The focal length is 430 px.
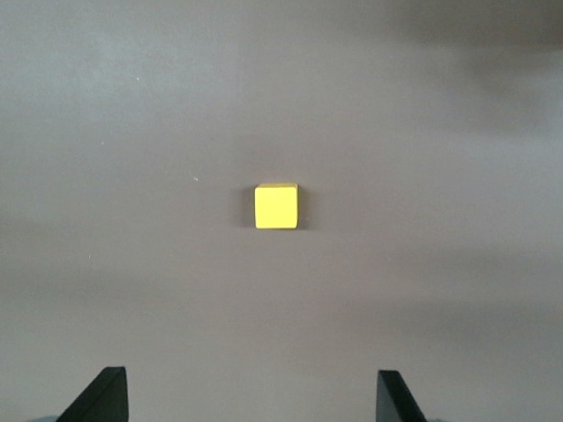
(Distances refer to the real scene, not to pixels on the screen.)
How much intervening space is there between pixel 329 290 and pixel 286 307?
63 millimetres

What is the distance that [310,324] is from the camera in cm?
58.4

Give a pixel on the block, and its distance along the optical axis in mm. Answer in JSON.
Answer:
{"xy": [276, 206], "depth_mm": 508}

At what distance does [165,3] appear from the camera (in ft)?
1.724

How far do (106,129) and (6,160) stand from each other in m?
0.150

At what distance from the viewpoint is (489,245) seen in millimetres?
547

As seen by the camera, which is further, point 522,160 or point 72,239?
point 72,239

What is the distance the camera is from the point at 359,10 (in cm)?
51.2

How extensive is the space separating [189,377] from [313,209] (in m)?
0.307

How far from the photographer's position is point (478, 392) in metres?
0.583

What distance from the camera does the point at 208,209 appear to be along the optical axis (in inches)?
22.27

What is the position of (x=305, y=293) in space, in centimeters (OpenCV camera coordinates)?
(3.2, 11.3, 57.7)

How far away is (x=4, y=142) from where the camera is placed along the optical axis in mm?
570

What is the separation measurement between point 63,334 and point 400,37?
61.1 cm

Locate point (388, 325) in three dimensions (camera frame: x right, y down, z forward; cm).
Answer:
(14.7, 15.8, 57.6)

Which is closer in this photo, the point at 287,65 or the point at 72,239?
the point at 287,65

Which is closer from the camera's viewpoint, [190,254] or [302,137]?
[302,137]

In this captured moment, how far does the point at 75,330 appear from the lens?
61.1 cm
